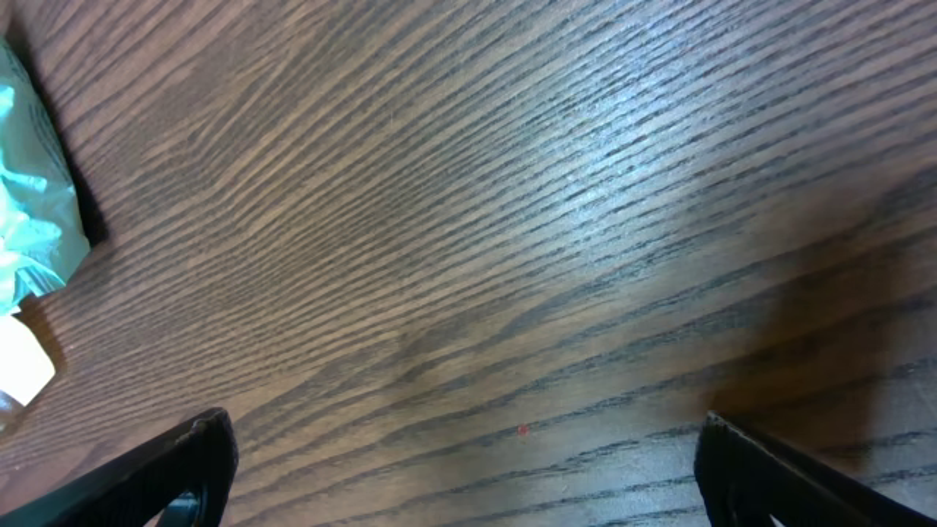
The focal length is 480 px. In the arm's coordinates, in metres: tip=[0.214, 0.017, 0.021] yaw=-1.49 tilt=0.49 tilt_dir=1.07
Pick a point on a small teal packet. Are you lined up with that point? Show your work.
Small teal packet: pixel (44, 242)
Spot straight below the gripper: (513, 377)
Error right in the image ≈ -0.182 m
Error up in the image ≈ 0.026 m
Image right, in the arm's axes = (cos(yaw), sin(yaw)) = (cos(-1.49), sin(-1.49)) = (0.081, -0.997)
Image up, in the arm's axes = (-sin(yaw), cos(yaw)) = (0.997, 0.081)
Move = error right × image right + error up × image up = -0.182 × (0.081, -0.997) + 0.026 × (0.997, 0.081) = (0.011, 0.184) m
Target = tip + move = (0.214, 0.017) + (0.011, 0.184) = (0.225, 0.201) m
Distance to move = √(0.011² + 0.184²) = 0.184 m
Lined up (within 0.02 m)? 0.184 ≥ 0.02, so no
